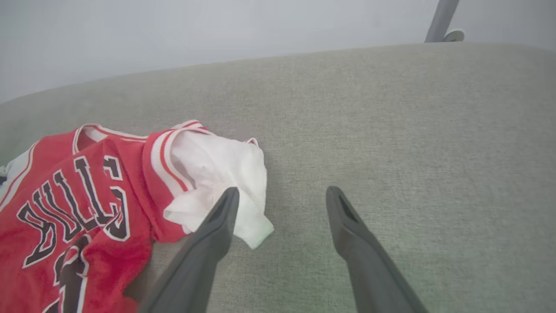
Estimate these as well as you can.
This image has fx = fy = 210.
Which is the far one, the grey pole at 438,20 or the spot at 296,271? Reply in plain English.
The grey pole at 438,20 is further away.
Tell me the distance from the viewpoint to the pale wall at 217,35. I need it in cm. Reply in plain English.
45.6 cm or so.
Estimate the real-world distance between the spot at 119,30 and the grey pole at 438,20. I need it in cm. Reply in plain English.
Around 67.7 cm, point to point.
